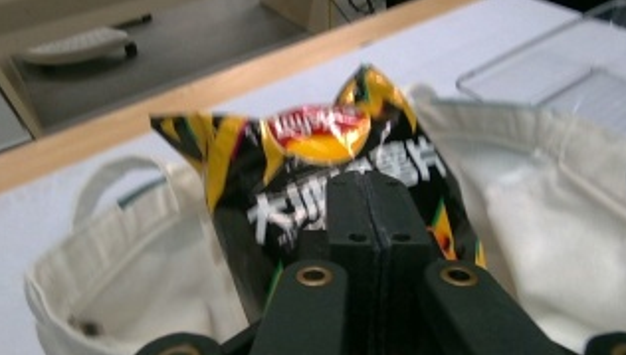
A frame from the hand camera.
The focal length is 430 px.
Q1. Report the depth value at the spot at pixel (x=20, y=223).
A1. 0.359 meters

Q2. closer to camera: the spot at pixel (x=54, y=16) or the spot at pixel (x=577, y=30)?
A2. the spot at pixel (x=577, y=30)

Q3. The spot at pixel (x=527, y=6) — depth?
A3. 0.608 meters

